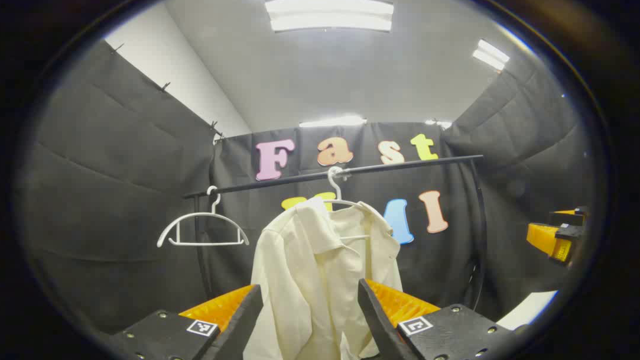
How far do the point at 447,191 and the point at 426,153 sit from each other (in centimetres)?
28.1

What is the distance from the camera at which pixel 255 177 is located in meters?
0.85

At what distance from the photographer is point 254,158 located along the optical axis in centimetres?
87.4

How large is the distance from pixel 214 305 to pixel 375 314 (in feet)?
0.33

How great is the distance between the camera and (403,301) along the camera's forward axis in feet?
0.29

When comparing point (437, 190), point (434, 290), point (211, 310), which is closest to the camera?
point (211, 310)

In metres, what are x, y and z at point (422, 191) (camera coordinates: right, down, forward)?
(0.587, 0.068, 0.963)

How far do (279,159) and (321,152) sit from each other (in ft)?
0.66

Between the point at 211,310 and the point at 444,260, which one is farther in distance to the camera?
the point at 444,260

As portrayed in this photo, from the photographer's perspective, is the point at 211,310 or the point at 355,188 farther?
the point at 355,188

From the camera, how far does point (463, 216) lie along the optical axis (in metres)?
0.84

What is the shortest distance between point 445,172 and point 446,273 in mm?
672

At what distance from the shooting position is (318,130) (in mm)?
926

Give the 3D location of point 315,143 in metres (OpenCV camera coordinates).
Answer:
(-0.022, -0.204, 0.910)

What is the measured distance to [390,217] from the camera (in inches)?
36.18

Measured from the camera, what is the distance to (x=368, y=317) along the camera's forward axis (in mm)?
90

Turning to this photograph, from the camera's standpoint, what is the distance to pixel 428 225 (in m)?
0.87
